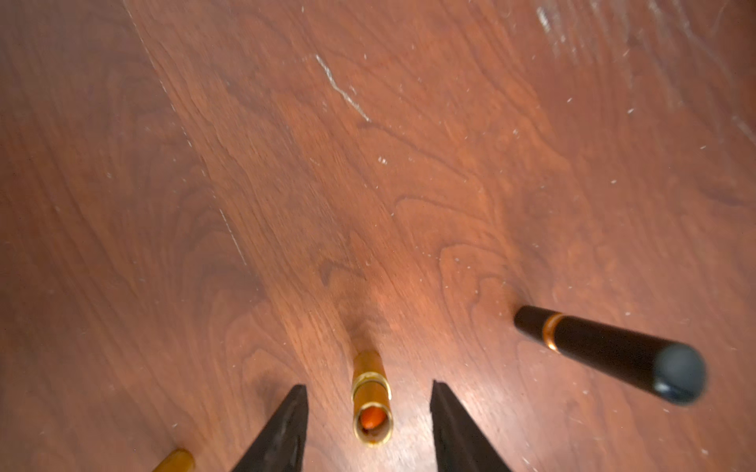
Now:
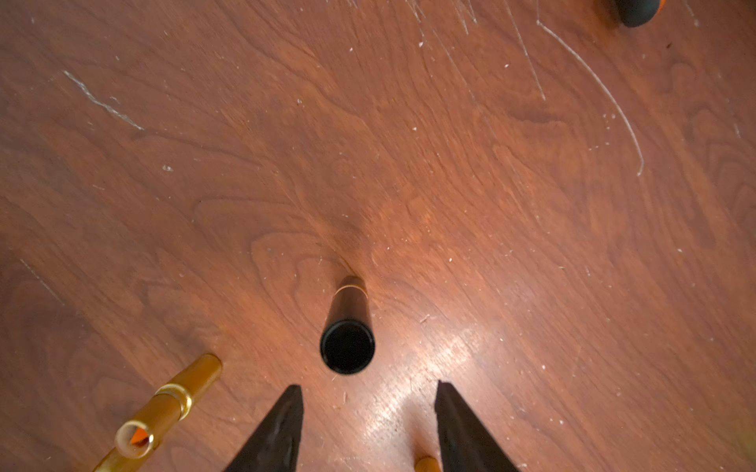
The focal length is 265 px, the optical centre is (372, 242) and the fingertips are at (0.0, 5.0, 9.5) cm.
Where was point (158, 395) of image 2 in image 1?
[369, 381]
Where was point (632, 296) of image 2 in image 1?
out of view
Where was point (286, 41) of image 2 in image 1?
[514, 80]
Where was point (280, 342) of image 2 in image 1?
[445, 356]
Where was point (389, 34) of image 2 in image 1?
[604, 96]
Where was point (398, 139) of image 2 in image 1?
[597, 187]
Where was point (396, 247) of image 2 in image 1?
[577, 288]
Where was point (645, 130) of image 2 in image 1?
out of view
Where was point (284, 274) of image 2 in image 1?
[466, 287]
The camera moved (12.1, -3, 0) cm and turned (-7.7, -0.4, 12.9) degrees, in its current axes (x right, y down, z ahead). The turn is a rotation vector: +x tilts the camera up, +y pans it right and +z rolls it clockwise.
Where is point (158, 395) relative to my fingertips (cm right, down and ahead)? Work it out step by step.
Same point in image 1: (369, 381)
Lens distortion: small
With the camera's turn undone = (369, 381) rotated by (7.7, 0.4, -12.9) degrees = (396, 336)
Shift in x = 396 − 158 = 238 px
Pixels from centre = 396 − 372 = 24 px
Depth = (focal length × move right − pixels from centre × move ahead) ÷ shift = (265 × 12.1 − 24 × 0) ÷ 238 = (3206.5 − 0) ÷ 238 = 3206.5 ÷ 238 = 13.5 cm
Right of the camera ≈ -10.9 cm
Down from the camera ≈ 7.3 cm
From the fingertips = (right, down, depth) − fingertips = (-10.9, 7.3, 13.5) − (0.0, 5.0, 9.5) = (-10.9, 2.3, 4.0) cm
If I closed now, would that point be between the fingertips? no
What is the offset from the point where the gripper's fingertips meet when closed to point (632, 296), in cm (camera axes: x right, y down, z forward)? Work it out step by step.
Same point in image 1: out of view, so can't triangulate
Depth by eye ≈ 18.6 cm
Right of the camera ≈ 18.3 cm
Down from the camera ≈ 3.5 cm
From the fingertips = (right, down, depth) − fingertips = (18.3, 3.5, 18.6) − (0.0, 5.0, 9.5) = (18.3, -1.5, 9.1) cm
If I closed now, would that point be between the fingertips? no
